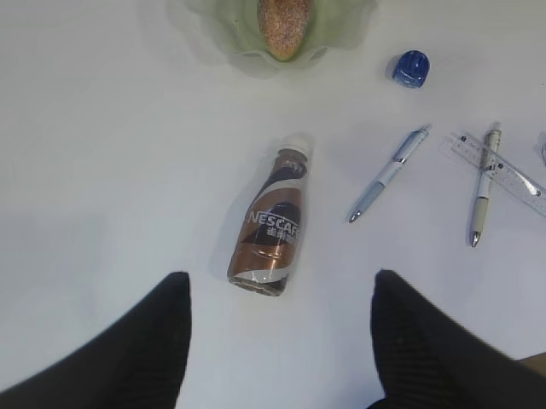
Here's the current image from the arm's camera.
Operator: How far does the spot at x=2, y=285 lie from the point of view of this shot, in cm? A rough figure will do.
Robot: Around 44 centimetres
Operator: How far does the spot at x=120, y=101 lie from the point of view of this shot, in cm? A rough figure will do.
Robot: Around 49 centimetres
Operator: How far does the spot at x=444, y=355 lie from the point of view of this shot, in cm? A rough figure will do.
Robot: Around 8 centimetres
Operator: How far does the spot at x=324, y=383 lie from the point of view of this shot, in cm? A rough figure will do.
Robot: Around 41 centimetres
